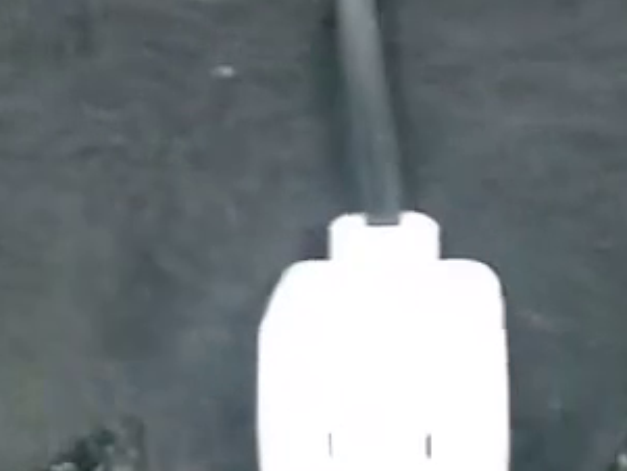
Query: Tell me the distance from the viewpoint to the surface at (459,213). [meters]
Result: 0.122 metres
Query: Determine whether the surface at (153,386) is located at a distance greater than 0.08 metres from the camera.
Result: Yes
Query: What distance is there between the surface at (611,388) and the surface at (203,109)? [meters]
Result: 0.065 metres
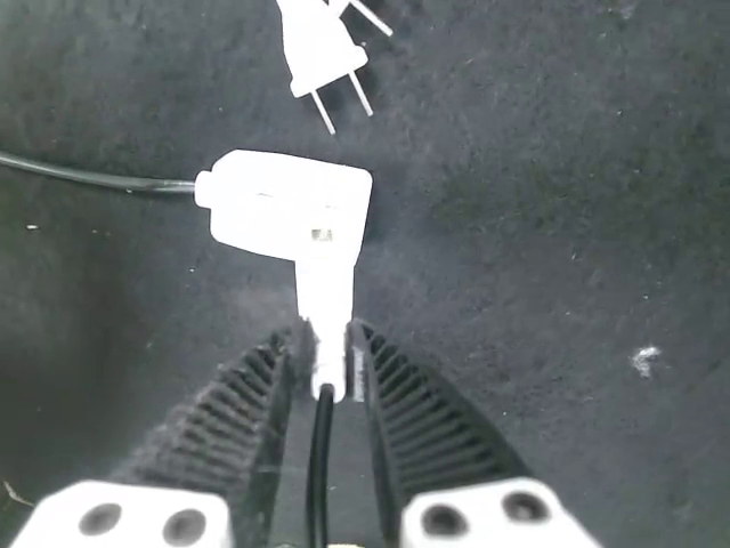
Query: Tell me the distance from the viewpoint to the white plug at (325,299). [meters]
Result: 0.141 metres
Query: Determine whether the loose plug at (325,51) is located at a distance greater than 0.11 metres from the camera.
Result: Yes
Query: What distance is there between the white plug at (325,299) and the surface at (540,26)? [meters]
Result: 0.101 metres
